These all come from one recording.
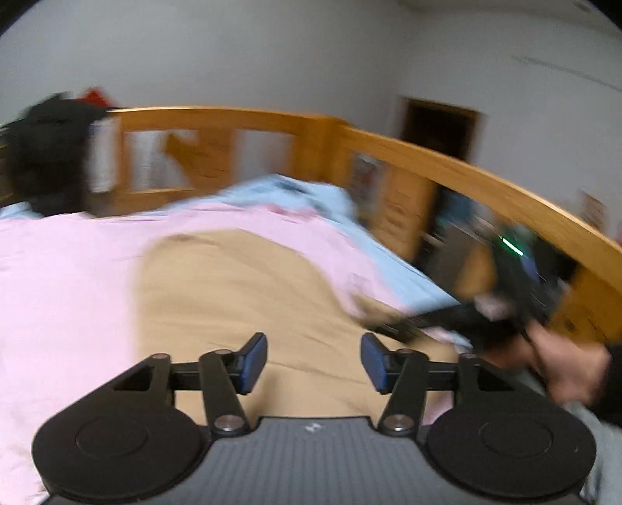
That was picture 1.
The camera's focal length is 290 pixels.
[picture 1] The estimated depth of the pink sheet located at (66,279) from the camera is 32.4 centimeters.
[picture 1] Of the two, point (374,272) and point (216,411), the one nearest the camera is point (216,411).
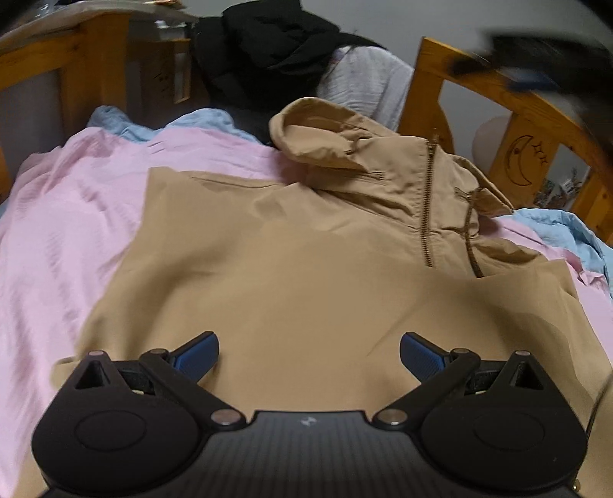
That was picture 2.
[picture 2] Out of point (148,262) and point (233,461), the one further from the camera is point (148,262).
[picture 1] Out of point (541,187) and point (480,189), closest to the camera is point (480,189).
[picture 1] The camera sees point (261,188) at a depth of 74.7 centimeters.
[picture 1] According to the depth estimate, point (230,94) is 185.8 centimeters from the camera.
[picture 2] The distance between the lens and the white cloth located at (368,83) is 65.9 centimeters.
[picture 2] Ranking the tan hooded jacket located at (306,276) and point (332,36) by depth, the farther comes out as point (332,36).
